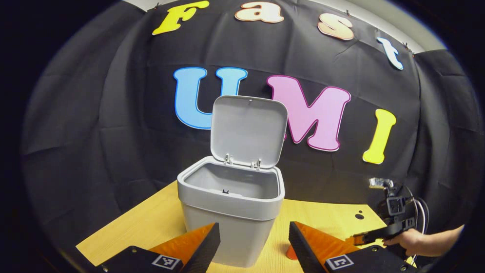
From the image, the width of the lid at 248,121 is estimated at 200 millimetres.
